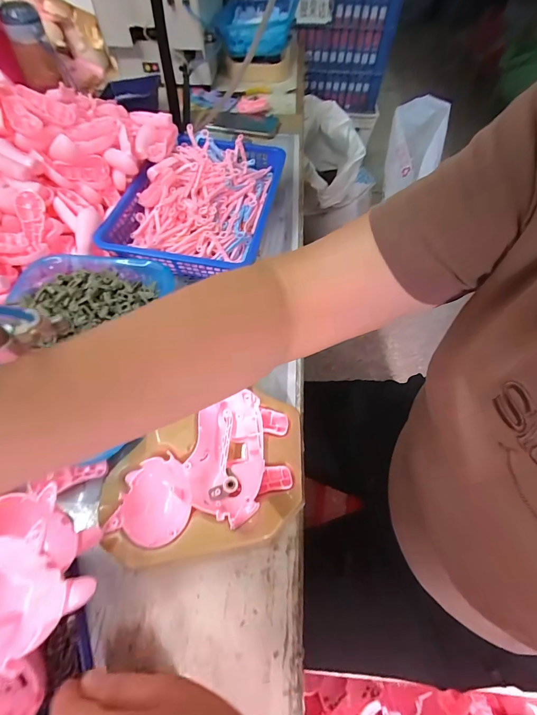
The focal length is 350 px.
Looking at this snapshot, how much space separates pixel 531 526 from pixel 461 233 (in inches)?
6.93

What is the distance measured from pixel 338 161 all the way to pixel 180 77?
0.651m

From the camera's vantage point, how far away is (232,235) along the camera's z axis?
1.659 feet

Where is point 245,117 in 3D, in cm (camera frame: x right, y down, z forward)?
(-4.7, -49.2, 71.4)

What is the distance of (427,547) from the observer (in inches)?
13.15

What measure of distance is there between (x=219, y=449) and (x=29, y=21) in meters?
0.824

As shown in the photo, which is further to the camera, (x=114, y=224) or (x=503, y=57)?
(x=503, y=57)

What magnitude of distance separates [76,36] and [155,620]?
3.458ft

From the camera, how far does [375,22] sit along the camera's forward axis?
1.078 m

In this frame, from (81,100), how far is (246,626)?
2.376 ft

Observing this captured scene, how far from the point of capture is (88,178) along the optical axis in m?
0.503

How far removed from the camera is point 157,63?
2.399 feet

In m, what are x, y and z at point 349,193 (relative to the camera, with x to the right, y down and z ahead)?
(0.262, -0.534, 1.134)

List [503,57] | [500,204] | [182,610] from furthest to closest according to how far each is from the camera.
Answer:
1. [503,57]
2. [182,610]
3. [500,204]

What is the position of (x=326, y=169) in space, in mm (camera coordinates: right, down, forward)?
(209, -680, 1257)

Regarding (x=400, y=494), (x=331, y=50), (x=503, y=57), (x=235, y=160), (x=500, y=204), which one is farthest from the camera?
(x=503, y=57)

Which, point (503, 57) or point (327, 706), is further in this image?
point (503, 57)

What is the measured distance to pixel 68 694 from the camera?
0.667 feet

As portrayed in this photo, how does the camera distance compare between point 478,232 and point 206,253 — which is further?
point 206,253

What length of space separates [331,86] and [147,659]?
1538 millimetres

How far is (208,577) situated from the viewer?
315 millimetres

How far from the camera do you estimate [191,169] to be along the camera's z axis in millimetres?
539

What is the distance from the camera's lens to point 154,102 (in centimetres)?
75.6
